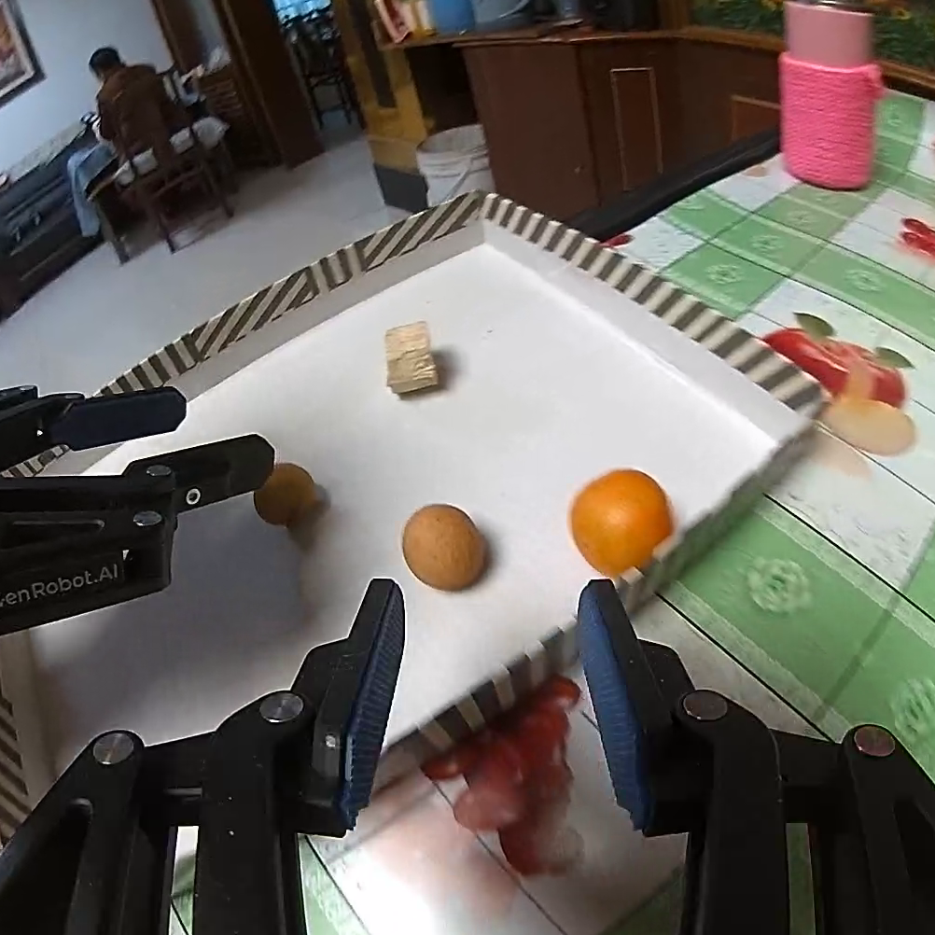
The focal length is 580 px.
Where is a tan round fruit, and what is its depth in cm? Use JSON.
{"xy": [442, 540], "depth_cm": 17.9}
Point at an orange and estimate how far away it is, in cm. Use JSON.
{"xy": [619, 515], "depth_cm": 17.0}
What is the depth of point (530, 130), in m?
1.404
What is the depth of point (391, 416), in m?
0.252
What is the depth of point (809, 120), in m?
0.323
